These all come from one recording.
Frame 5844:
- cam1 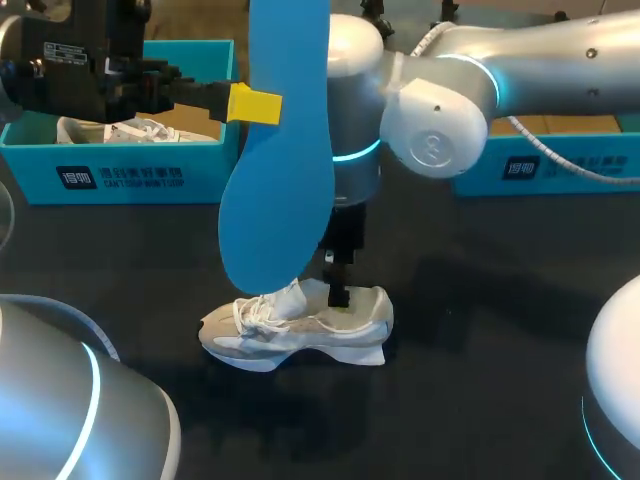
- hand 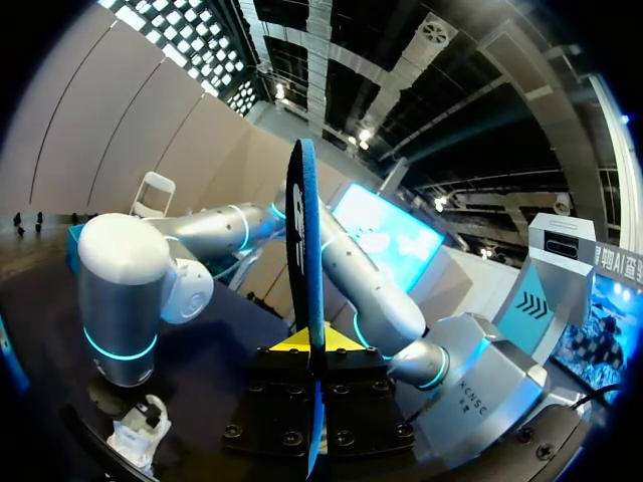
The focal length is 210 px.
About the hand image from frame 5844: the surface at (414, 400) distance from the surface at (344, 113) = 6.91 meters.
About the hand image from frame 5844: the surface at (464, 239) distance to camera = 6.81 meters.
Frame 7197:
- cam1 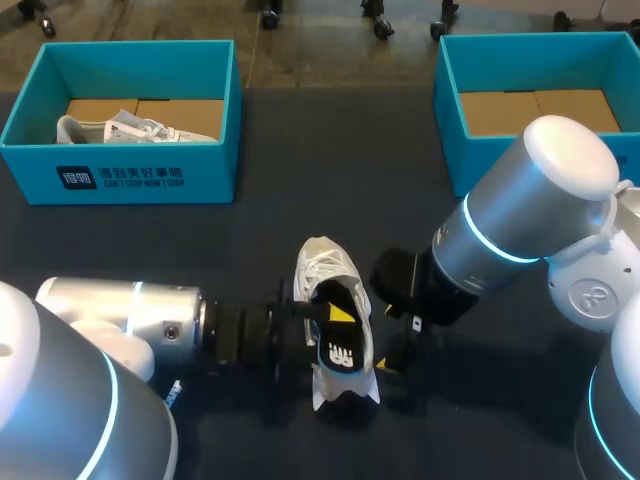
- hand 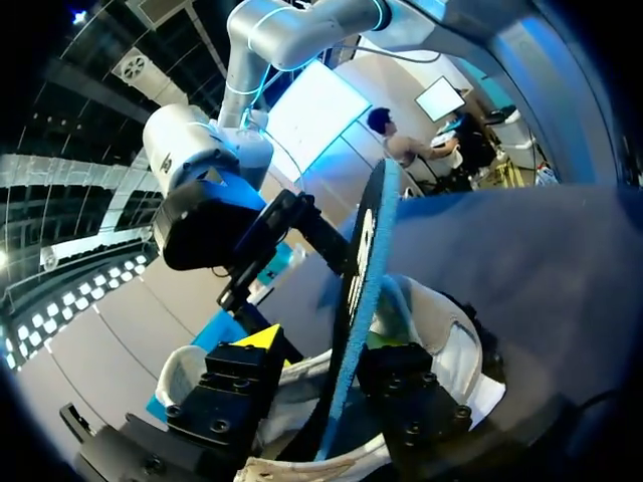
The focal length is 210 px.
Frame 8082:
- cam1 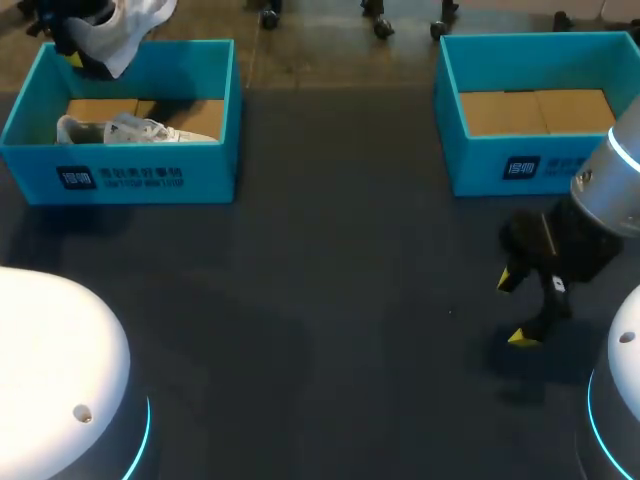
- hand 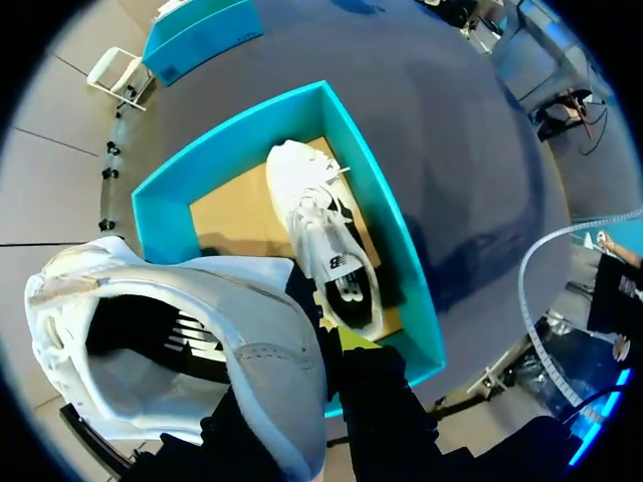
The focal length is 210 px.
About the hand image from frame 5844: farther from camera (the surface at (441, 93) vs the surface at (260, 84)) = The surface at (260, 84).
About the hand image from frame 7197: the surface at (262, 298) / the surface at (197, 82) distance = 4.63 meters.
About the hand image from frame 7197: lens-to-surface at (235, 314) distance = 0.18 meters.
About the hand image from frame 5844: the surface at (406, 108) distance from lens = 3.86 meters.
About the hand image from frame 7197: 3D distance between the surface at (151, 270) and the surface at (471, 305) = 2.88 meters.
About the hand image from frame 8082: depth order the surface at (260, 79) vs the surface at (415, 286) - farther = The surface at (260, 79).
